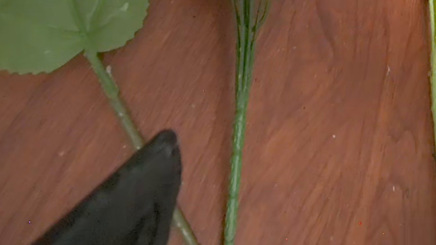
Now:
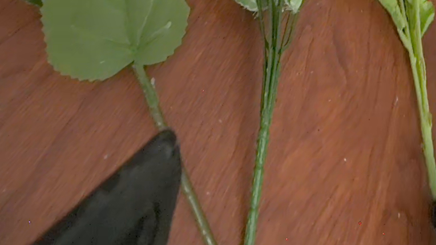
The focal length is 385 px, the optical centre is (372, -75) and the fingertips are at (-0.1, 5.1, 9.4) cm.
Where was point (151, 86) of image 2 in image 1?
[107, 74]
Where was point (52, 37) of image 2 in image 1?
out of view
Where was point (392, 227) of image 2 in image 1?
[387, 200]
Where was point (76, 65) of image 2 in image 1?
[14, 58]
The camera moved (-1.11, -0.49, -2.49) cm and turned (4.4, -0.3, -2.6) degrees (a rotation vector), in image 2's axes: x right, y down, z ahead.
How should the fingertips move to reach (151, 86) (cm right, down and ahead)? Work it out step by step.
In image 1: (107, 74)
Lens distortion: small
With the camera's turn undone = (107, 74) rotated by (-4.4, 0.3, 2.6) degrees = (94, 96)
Parallax in x = 94 - 151 = -57 px
Pixels from centre = 94 - 372 = -278 px
Depth = (focal length * move right - pixels from centre * move ahead) / parallax = (385 * (-1.11) - (-278) * (-2.49)) / (-57) = (-427.35 - 692.22) / (-57) = -1119.57 / (-57) = 19.6 cm
Right of the camera ≈ -11.2 cm
Down from the camera ≈ 7.6 cm
Offset = (right, down, depth) - fingertips = (-11.2, 7.6, 19.6) - (-0.1, 5.1, 9.4) = (-11.1, 2.5, 10.2) cm
If I closed now, would that point be between the fingertips? no
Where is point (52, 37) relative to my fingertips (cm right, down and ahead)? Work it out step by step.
In image 1: out of view, so can't triangulate
Depth ≈ 17.1 cm
Right of the camera ≈ -14.2 cm
Down from the camera ≈ 4.6 cm
Offset = (right, down, depth) - fingertips = (-14.2, 4.6, 17.1) - (-0.1, 5.1, 9.4) = (-14.1, -0.5, 7.7) cm
If I closed now, would that point be between the fingertips? no
